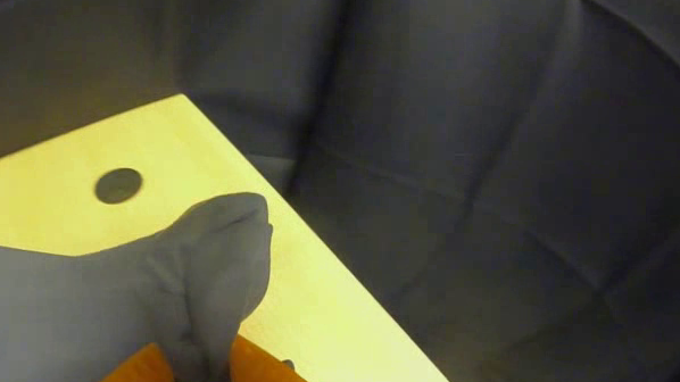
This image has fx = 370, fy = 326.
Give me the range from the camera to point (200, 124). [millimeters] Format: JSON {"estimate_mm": 274}
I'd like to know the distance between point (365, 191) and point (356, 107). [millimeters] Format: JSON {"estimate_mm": 146}
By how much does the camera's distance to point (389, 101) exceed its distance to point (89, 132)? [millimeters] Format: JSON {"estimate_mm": 222}
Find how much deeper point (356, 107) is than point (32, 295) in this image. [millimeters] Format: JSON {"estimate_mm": 326}
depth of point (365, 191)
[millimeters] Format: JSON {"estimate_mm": 559}
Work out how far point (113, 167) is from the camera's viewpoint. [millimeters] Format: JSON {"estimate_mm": 226}
